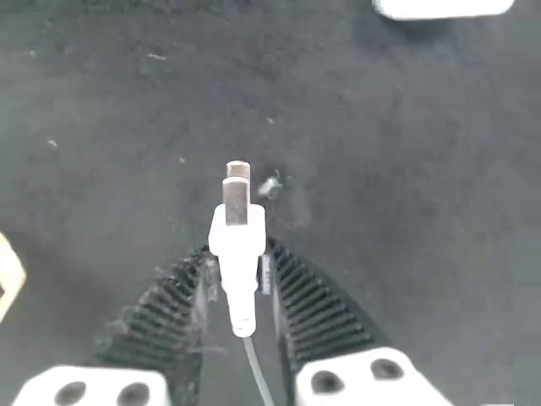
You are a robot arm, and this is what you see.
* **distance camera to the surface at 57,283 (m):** 0.15
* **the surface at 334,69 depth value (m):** 0.13
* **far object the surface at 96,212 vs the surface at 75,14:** surface at 96,212
